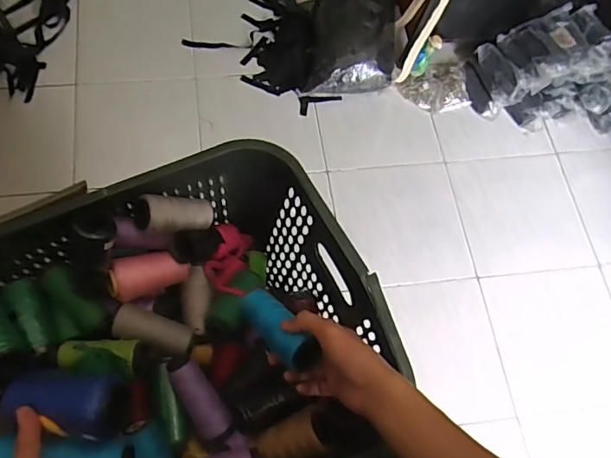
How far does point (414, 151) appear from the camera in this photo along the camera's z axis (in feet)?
5.370

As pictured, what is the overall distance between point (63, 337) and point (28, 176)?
1.039 m

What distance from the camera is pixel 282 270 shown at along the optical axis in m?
0.796

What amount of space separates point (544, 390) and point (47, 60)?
5.985 feet

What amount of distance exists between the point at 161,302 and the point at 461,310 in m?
1.009

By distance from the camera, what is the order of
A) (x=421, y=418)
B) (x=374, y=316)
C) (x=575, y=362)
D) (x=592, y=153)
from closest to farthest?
1. (x=421, y=418)
2. (x=374, y=316)
3. (x=575, y=362)
4. (x=592, y=153)

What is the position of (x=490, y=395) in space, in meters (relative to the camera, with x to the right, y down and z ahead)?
(0.520, 0.470, 1.426)

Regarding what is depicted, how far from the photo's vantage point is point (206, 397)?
615 millimetres

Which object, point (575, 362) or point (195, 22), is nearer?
point (575, 362)

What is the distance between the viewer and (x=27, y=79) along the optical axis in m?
1.521

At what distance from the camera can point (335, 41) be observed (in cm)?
156.3

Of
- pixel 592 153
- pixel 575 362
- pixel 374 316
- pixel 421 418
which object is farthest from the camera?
pixel 592 153

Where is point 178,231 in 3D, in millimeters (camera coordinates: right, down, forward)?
(-172, 3, 650)

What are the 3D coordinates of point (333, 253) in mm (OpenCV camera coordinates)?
(34, 31, 620)

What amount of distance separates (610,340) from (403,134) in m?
0.866

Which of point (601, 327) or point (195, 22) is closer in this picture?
point (601, 327)

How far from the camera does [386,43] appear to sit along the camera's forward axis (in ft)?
5.194

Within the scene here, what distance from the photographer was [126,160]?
1.545m

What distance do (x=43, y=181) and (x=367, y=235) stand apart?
103.3cm

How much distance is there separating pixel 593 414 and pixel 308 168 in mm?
1081

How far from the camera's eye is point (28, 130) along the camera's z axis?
4.874ft

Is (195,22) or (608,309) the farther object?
(195,22)

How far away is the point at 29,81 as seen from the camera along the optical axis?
152.3 cm
